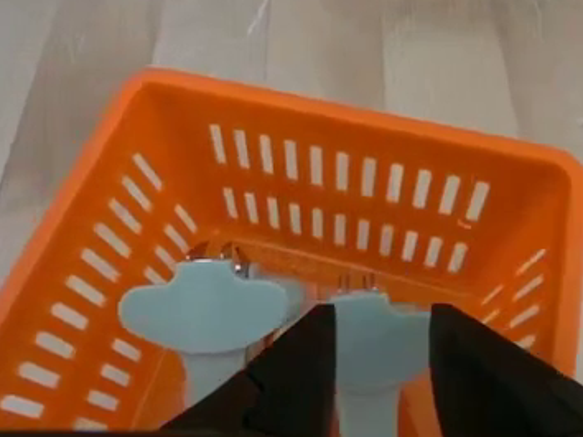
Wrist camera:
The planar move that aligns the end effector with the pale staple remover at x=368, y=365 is 0.2 cm to the left and 0.8 cm down.
